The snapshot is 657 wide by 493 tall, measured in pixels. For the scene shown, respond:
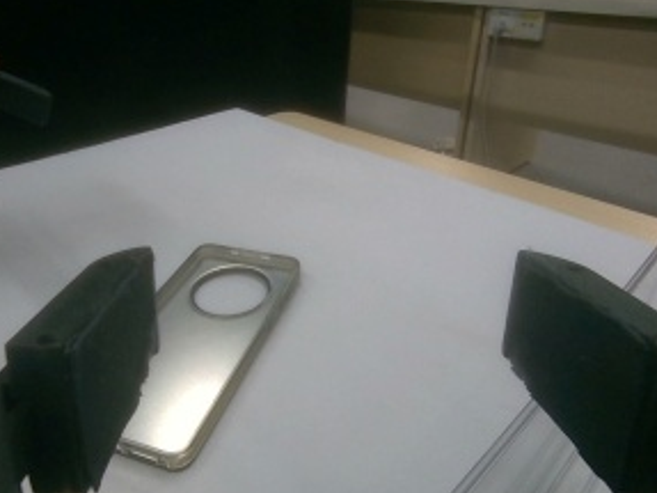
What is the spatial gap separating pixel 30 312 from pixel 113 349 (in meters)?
0.283

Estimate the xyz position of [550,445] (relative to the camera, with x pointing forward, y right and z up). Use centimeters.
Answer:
(23.3, 9.9, -9.0)

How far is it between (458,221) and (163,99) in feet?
3.812

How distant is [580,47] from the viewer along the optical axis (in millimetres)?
1527

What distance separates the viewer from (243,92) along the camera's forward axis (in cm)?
160.8

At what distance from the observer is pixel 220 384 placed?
25.9 cm

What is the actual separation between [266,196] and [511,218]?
0.696 feet

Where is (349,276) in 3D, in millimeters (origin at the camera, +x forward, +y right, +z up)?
(348, 13, -21)

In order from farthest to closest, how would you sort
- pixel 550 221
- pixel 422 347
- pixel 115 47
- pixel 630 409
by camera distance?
pixel 115 47 → pixel 550 221 → pixel 422 347 → pixel 630 409

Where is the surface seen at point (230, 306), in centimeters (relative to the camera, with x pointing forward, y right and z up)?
(31.8, -6.4, -3.8)

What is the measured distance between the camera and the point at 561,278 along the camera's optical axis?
9.0 centimetres

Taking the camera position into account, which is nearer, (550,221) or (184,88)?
(550,221)

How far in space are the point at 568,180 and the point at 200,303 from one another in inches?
87.29

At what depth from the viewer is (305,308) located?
317 mm

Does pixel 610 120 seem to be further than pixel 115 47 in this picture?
Yes

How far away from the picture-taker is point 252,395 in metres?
0.255

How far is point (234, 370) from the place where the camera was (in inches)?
10.17

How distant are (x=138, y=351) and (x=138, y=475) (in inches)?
6.35

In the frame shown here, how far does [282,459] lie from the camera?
0.222 metres

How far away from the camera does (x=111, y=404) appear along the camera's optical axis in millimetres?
73

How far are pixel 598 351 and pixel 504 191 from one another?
465 millimetres

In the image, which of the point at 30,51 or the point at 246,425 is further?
the point at 30,51

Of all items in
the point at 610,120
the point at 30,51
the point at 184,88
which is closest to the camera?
the point at 30,51
